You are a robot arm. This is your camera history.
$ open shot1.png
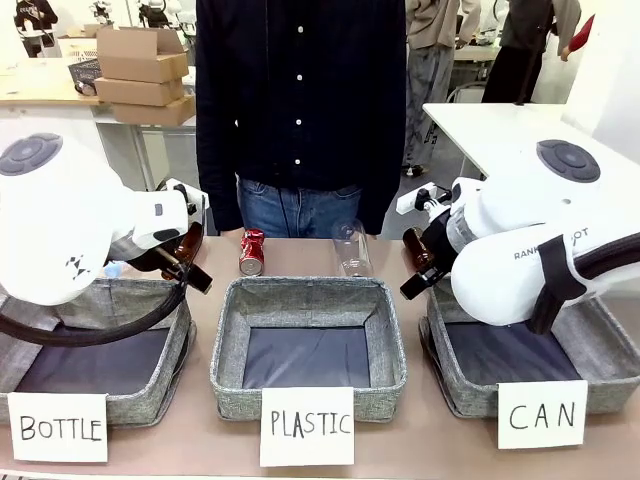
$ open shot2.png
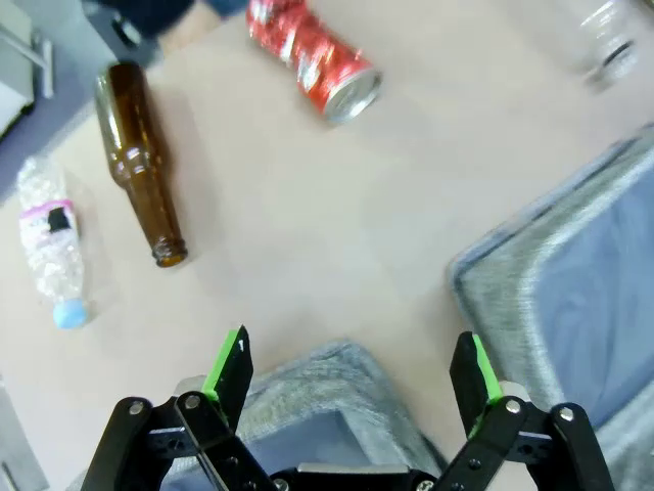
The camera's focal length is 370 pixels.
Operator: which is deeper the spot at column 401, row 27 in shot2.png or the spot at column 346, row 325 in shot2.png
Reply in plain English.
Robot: Between the spot at column 346, row 325 in shot2.png and the spot at column 401, row 27 in shot2.png, the one that lies farther from the camera is the spot at column 401, row 27 in shot2.png.
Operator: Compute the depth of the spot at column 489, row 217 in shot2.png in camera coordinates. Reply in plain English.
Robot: The photo places the spot at column 489, row 217 in shot2.png at a depth of 262 millimetres.
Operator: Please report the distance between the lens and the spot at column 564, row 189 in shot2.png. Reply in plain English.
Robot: Measured from the camera, the spot at column 564, row 189 in shot2.png is 266 millimetres away.
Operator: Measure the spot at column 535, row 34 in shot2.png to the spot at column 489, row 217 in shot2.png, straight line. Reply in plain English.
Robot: The actual distance between the spot at column 535, row 34 in shot2.png and the spot at column 489, row 217 in shot2.png is close to 239 millimetres.
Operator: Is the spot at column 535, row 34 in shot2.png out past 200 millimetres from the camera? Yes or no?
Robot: yes
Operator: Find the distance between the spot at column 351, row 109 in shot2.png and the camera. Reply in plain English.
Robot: The photo places the spot at column 351, row 109 in shot2.png at a depth of 277 millimetres.
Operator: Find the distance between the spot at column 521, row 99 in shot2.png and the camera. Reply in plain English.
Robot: The depth of the spot at column 521, row 99 in shot2.png is 285 millimetres.
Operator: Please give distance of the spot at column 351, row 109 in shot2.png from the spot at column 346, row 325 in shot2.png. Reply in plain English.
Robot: Going straight from the spot at column 351, row 109 in shot2.png to the spot at column 346, row 325 in shot2.png covers 164 millimetres.
